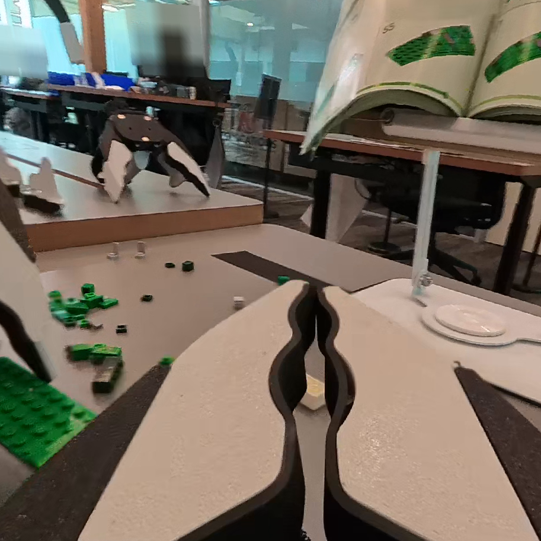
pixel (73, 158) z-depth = 107.8 cm
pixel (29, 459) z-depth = 17.8 cm
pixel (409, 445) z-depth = 7.4 cm
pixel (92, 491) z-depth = 7.0 cm
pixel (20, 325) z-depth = 22.3 cm
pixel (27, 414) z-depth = 20.4 cm
